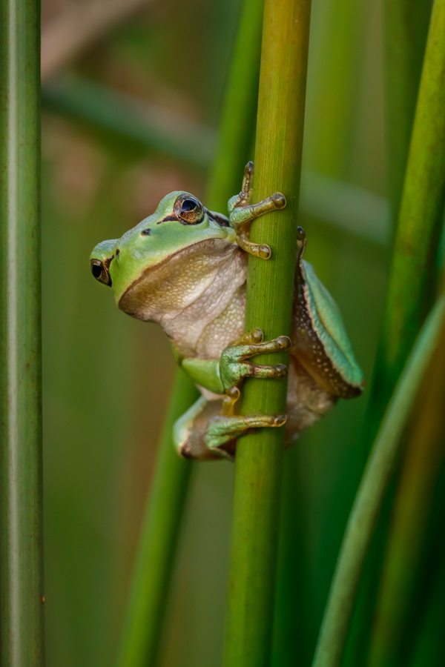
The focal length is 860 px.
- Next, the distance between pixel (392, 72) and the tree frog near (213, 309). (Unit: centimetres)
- ~4.2 centimeters
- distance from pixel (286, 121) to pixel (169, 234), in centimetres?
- ~3.0 centimeters
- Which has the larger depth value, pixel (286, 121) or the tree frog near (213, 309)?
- the tree frog near (213, 309)
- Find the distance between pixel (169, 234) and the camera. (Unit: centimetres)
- ~11.6 centimeters
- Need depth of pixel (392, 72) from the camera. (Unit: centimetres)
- ~10.7 centimeters
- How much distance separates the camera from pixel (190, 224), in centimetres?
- ~11.6 centimeters
